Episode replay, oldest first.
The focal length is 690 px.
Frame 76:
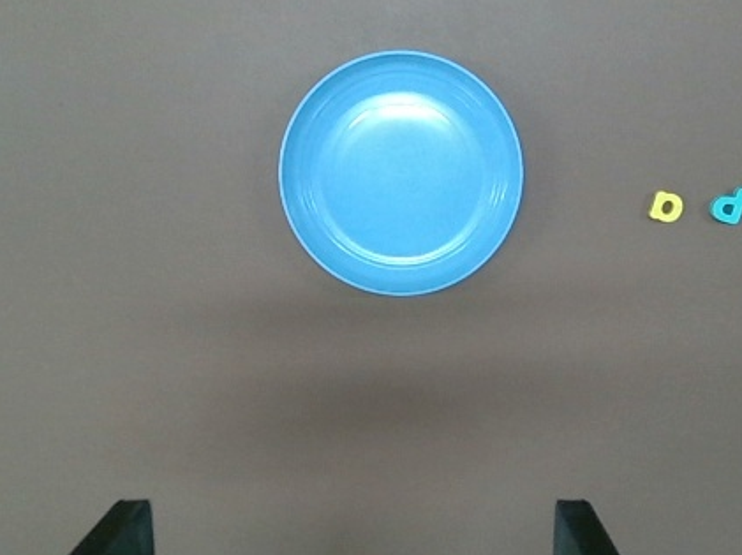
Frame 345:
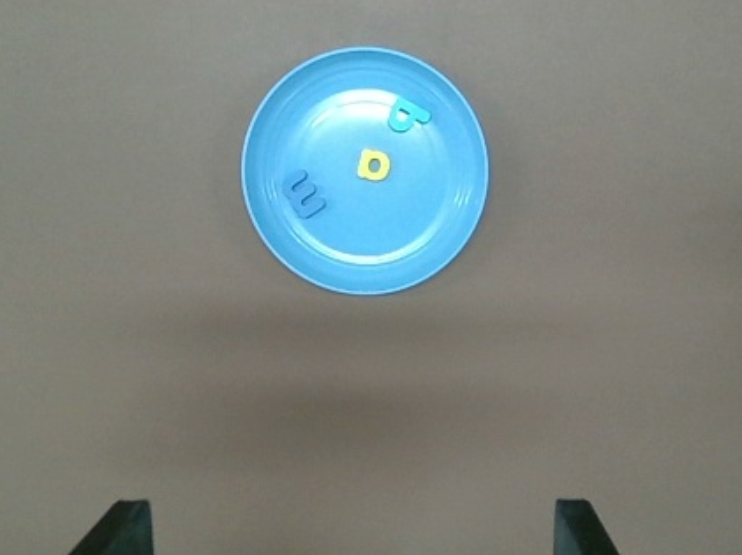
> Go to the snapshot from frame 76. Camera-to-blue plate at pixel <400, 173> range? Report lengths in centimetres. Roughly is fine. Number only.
57
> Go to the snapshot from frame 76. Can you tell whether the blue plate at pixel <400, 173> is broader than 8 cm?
Yes.
